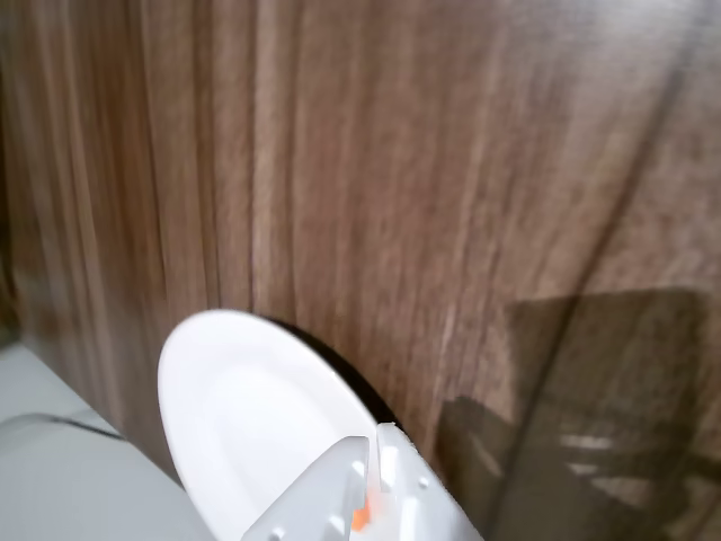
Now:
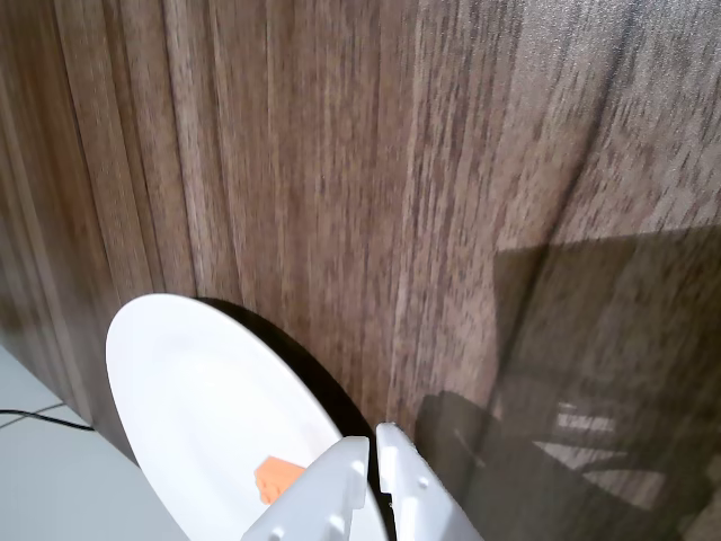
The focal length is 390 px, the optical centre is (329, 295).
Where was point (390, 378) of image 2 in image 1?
[433, 395]
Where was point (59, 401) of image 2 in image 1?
[88, 408]
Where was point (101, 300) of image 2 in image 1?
[151, 312]
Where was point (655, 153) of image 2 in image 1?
[672, 221]
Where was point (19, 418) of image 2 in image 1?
[48, 422]
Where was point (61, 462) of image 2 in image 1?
[87, 467]
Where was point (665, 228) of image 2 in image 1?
[679, 280]
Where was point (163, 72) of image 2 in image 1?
[245, 122]
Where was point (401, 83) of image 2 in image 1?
[462, 150]
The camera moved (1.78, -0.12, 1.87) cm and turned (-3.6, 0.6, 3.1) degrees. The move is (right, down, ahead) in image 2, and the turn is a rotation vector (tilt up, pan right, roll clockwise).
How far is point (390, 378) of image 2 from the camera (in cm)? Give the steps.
In image 1: (433, 395)
Lens distortion: small
Corrected for the turn = (433, 395) rotated by (3.6, -0.6, -3.1) degrees = (432, 364)
Disparity in x = 432 - 390 = 42 px
Pixels from centre = 432 - 329 = 103 px
Depth = (focal length * move right - pixels from centre * move ahead) / disparity = (390 * 1.78 - 103 * 1.87) / 42 = (694.2 - 192.61) / 42 = 501.59 / 42 = 11.9 cm
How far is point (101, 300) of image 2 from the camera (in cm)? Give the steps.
In image 1: (151, 312)
Lens distortion: small
Corrected for the turn = (151, 312) rotated by (3.6, -0.6, -3.1) degrees = (147, 297)
Disparity in x = 147 - 101 = 46 px
Pixels from centre = 147 - 329 = -182 px
Depth = (focal length * move right - pixels from centre * move ahead) / disparity = (390 * 1.78 - (-182) * 1.87) / 46 = (694.2 - (-340.34)) / 46 = 1034.54 / 46 = 22.5 cm
